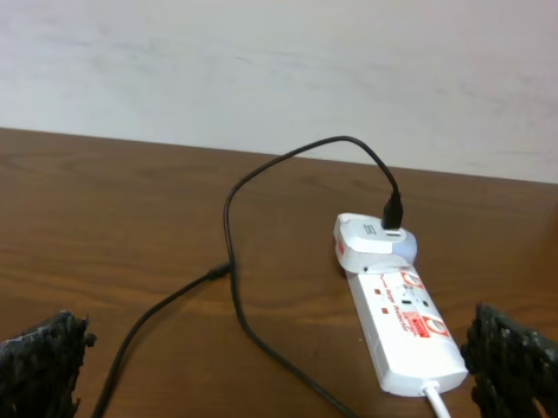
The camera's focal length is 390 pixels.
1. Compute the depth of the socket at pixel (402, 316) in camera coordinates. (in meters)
0.313
